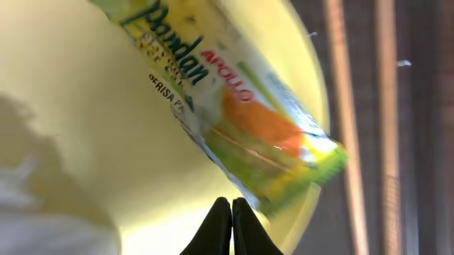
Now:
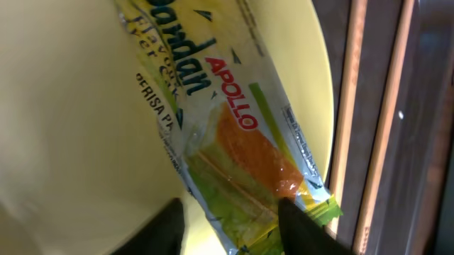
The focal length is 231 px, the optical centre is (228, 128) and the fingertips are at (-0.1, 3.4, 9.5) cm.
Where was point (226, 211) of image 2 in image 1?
[244, 172]
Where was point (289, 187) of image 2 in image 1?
[289, 142]
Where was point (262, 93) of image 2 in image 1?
[249, 68]
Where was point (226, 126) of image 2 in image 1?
[229, 103]
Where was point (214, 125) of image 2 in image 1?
[219, 104]
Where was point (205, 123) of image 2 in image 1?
[212, 104]
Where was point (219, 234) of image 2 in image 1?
[240, 188]
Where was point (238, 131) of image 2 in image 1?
[239, 104]
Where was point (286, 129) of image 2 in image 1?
[278, 93]
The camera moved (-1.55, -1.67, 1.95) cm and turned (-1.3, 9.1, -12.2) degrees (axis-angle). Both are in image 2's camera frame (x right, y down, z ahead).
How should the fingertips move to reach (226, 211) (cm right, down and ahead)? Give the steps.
Match in image 1: (244, 172)
Lens distortion: small
Without the rotation = (244, 172) rotated by (1.3, -9.1, 12.2) degrees = (198, 165)
Disparity in y = 165 − 211 = -46 px
Pixels from centre = 165 − 128 = 37 px
Depth = (focal length × move down − pixels from centre × move ahead) / disparity = (231 × (-1.67) − 37 × 1.95) / (-46) = (-385.77 − 72.15) / (-46) = -457.92 / (-46) = 10.0 cm
Right of the camera = (x − centre x) × depth / focal length = (226 − 228) × 10.0 / 231 = -0.1 cm
Down from the camera = (y − centre y) × depth / focal length = (211 − 128) × 10.0 / 231 = 3.6 cm
From the fingertips = (right, down, depth) − fingertips = (-0.1, 3.6, 10.0) − (-0.1, 3.4, 9.5) = (0.0, 0.2, 0.5) cm
Is that point where the fingertips would close? yes
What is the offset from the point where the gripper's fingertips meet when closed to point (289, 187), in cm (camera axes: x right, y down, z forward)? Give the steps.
Match in image 1: (289, 142)
Lens distortion: small
Without the rotation = (289, 142) rotated by (1.3, -9.1, 12.2) degrees = (248, 145)
Disparity in y = 145 − 187 = -42 px
Pixels from centre = 145 − 128 = 17 px
Depth = (focal length × move down − pixels from centre × move ahead) / disparity = (231 × (-1.67) − 17 × 1.95) / (-42) = (-385.77 − 33.15) / (-42) = -418.92 / (-42) = 10.0 cm
Right of the camera = (x − centre x) × depth / focal length = (289 − 228) × 10.0 / 231 = 2.6 cm
Down from the camera = (y − centre y) × depth / focal length = (187 − 128) × 10.0 / 231 = 2.6 cm
From the fingertips = (right, down, depth) − fingertips = (2.6, 2.6, 10.0) − (-0.1, 3.4, 9.5) = (2.7, -0.8, 0.5) cm
Is that point where the fingertips would close? maybe
